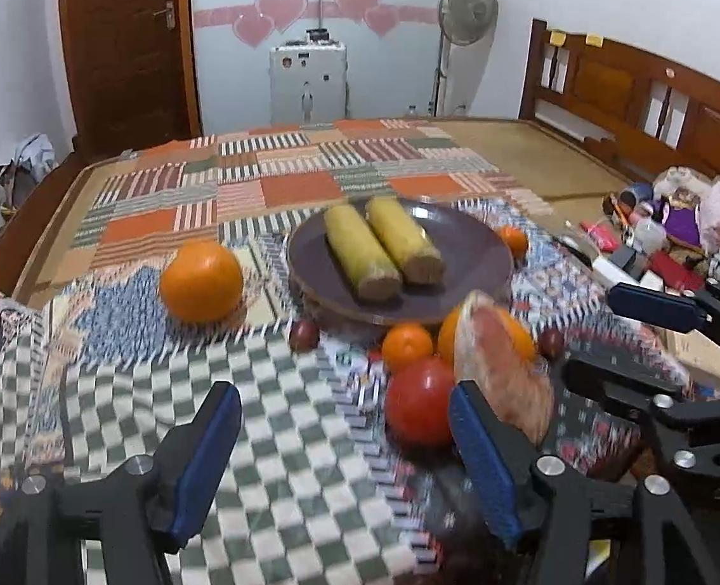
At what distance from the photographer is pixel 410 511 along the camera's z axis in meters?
0.18

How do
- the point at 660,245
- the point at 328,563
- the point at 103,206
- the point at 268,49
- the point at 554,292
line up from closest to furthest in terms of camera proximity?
the point at 328,563 < the point at 554,292 < the point at 660,245 < the point at 103,206 < the point at 268,49

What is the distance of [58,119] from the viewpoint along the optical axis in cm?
186.7

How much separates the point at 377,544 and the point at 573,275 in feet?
1.02

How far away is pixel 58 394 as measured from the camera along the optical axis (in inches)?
8.48

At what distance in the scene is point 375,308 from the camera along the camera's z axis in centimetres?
29.0

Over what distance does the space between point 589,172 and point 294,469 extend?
137.7 centimetres

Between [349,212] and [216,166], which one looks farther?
[216,166]

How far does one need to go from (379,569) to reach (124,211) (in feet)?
3.11

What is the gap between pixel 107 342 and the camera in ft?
0.88

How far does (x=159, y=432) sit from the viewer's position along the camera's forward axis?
0.657 feet

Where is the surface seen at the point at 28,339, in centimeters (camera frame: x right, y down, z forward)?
(-30.5, 4.4, 26.2)

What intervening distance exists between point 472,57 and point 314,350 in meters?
2.17

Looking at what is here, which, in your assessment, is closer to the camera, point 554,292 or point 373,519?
point 373,519

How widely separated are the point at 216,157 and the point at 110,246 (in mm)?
487

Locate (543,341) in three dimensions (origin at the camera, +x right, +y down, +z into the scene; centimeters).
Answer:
(13.8, 3.7, 27.0)

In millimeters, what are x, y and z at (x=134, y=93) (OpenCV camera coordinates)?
(-1519, -1354, 2080)

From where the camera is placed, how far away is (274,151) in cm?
109.4

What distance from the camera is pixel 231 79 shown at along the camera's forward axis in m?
1.80

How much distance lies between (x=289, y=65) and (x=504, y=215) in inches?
61.13

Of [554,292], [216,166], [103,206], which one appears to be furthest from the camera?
[216,166]

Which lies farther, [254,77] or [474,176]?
[254,77]

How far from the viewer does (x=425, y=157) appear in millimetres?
1091
